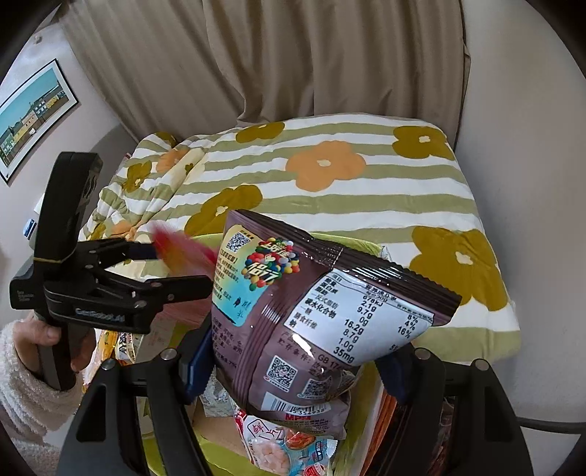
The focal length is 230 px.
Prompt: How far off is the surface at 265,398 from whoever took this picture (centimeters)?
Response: 7.9 centimeters

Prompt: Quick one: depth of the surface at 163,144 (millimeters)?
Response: 1138 millimeters

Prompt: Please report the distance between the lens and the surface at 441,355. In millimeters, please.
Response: 327 millimeters

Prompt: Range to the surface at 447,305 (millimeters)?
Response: 64 millimeters

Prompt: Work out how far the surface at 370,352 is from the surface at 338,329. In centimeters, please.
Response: 1.4 centimeters

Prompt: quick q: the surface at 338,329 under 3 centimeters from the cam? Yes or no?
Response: no

